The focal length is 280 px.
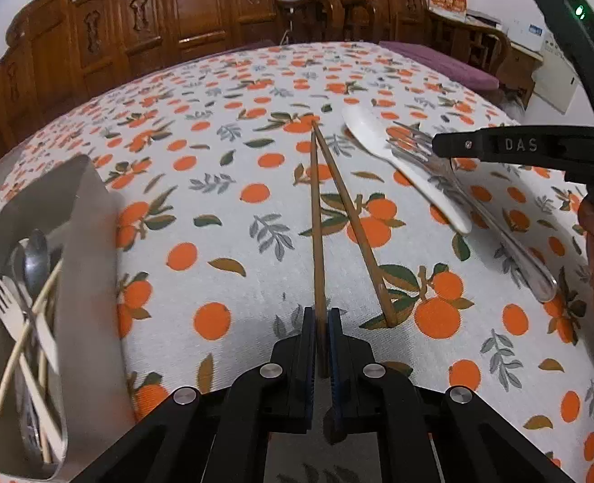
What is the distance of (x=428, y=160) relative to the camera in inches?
8.50

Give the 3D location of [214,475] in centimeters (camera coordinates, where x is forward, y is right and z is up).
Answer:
(4.0, -1.8, -4.7)

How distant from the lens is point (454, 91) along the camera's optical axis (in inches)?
13.80

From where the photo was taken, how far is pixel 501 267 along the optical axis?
147 mm

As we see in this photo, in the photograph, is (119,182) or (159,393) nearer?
(159,393)

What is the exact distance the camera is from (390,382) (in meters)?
0.068

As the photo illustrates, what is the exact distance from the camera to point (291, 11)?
753mm

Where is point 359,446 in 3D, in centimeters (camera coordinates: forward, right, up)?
(9.5, 2.5, -8.9)

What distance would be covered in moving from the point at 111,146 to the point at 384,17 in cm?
139.3

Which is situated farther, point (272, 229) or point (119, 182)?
point (119, 182)

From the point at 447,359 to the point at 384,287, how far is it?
5.3 centimetres

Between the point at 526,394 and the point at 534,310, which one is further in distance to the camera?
the point at 534,310

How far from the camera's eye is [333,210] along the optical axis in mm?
181

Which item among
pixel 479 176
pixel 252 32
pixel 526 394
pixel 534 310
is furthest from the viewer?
pixel 252 32

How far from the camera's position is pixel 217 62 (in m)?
0.446

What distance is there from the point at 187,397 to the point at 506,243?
0.204 m

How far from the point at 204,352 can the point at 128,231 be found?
0.113 m

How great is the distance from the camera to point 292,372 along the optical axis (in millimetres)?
79

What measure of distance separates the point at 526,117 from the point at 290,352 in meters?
1.903

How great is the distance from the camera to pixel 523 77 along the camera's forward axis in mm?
935

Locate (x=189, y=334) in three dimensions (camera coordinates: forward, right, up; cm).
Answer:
(13.1, -5.6, -4.7)

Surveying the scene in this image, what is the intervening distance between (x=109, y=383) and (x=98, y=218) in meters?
0.104

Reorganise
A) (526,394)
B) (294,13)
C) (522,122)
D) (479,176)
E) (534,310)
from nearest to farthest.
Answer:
(526,394) → (534,310) → (479,176) → (294,13) → (522,122)
